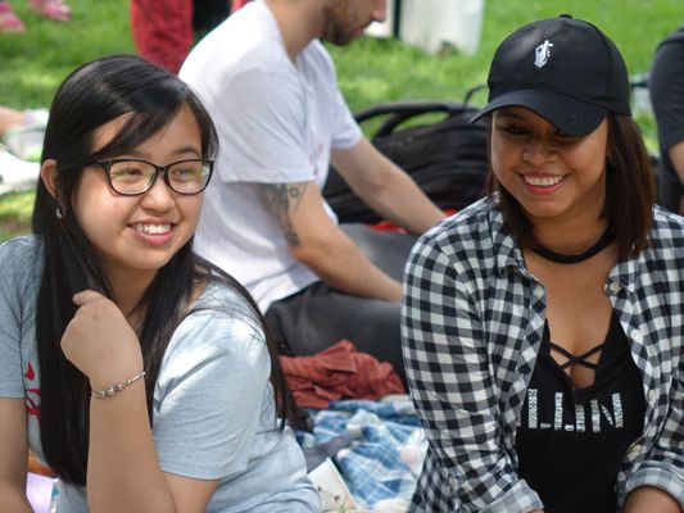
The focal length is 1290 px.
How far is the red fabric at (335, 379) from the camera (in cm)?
359.6
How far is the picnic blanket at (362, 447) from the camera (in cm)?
337.3
